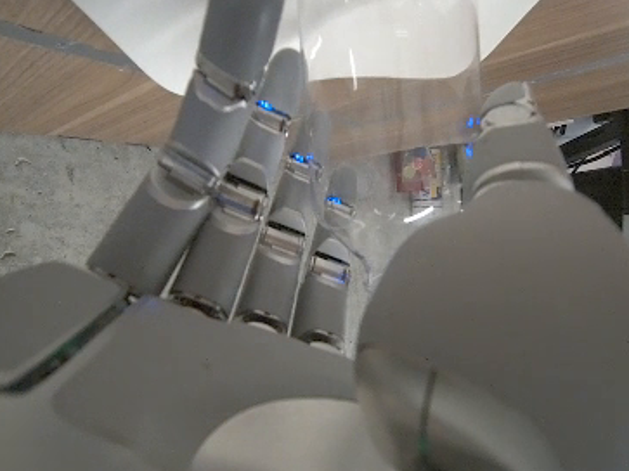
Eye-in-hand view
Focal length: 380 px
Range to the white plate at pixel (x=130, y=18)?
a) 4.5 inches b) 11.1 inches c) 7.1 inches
c

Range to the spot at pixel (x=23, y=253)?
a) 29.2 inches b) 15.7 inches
b

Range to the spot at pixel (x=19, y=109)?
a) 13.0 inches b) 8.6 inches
a

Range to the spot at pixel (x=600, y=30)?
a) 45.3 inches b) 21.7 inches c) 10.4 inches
c

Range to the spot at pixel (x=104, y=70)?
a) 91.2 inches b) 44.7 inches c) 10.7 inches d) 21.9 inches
c

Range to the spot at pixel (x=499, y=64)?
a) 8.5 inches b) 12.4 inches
b

